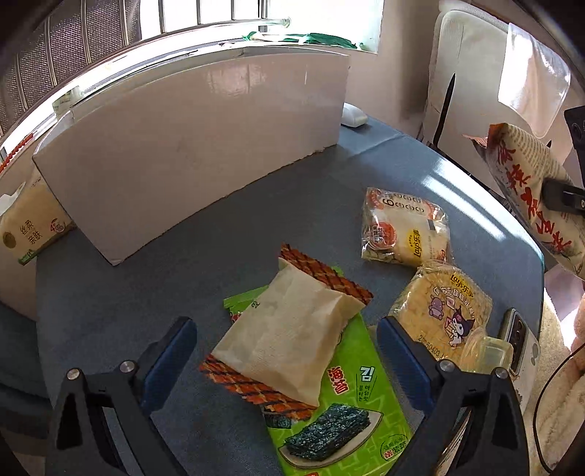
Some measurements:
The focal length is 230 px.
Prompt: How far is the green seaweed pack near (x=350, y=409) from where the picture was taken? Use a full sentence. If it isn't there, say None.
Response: The camera is separated from the green seaweed pack near (x=350, y=409) by 9.3 centimeters.

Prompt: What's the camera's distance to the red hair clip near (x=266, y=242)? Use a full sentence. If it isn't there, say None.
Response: None

